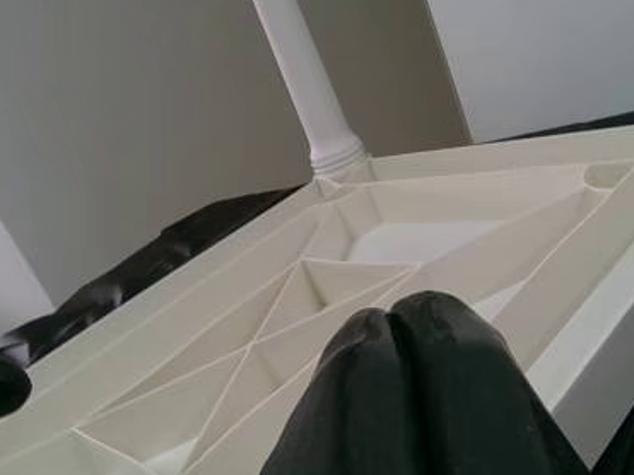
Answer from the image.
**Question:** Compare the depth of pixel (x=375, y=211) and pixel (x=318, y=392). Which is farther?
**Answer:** pixel (x=375, y=211)

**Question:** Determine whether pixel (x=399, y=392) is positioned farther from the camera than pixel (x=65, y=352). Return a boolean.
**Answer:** false

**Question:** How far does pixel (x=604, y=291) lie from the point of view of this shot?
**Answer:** 31 cm

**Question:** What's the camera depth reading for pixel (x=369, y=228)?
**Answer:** 52 cm

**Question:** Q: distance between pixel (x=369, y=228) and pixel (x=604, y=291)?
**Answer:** 23 cm

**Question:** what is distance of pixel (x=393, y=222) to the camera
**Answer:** 52 cm

